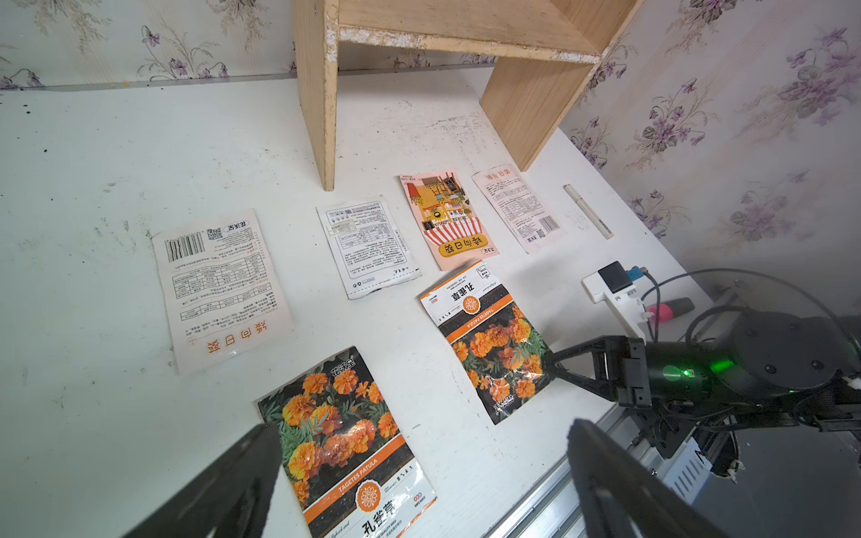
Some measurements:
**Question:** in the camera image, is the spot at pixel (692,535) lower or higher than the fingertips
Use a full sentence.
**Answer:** In the camera image, the spot at pixel (692,535) appears lower than the fingertips.

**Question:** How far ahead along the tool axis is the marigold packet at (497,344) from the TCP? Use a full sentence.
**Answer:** The approach depth from the fingertips to the marigold packet at (497,344) is about 262 millimetres.

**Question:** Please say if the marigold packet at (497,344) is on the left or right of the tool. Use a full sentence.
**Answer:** For alignment with the marigold packet at (497,344), the direction of travel is right.

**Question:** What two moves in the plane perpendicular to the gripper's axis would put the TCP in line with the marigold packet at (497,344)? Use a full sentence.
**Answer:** To center the marigold packet at (497,344) on the tool axis, the gripper moves 100 millimetres to the right and 190 millimetres down.

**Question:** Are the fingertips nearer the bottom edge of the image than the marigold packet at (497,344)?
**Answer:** Yes.

